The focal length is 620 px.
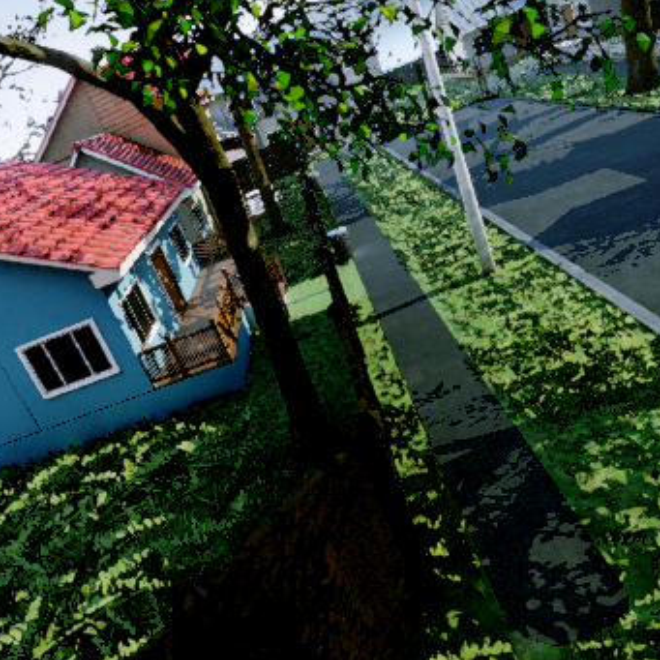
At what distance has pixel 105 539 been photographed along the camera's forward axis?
33.7 ft

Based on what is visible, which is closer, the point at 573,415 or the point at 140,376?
the point at 573,415

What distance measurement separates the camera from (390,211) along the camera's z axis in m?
23.7

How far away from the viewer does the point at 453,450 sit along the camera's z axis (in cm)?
982

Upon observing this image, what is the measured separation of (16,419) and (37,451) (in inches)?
38.9

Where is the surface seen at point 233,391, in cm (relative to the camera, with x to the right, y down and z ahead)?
(-226, 141, 1387)

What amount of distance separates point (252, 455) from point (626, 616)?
21.1 feet

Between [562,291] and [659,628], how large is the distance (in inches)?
317

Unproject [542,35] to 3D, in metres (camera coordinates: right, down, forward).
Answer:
(1.31, -1.87, 4.23)

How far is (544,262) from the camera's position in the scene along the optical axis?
1509 centimetres

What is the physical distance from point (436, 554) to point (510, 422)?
9.09 feet

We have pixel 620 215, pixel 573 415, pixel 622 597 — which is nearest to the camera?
pixel 622 597

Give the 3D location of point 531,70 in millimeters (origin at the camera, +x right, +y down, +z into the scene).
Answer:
(12281, -16338, 41857)

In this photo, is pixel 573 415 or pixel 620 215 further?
pixel 620 215

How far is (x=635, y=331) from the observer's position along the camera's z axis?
37.4 ft

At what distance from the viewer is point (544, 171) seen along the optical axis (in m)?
21.6

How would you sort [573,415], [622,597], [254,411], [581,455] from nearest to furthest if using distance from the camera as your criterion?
[622,597] → [581,455] → [573,415] → [254,411]

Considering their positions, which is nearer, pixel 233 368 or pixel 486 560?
pixel 486 560

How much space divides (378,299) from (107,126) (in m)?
18.8

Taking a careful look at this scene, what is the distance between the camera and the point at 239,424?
12245 mm

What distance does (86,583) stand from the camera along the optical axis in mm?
9271

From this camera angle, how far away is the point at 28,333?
1291 centimetres

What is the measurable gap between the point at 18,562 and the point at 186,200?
1780cm
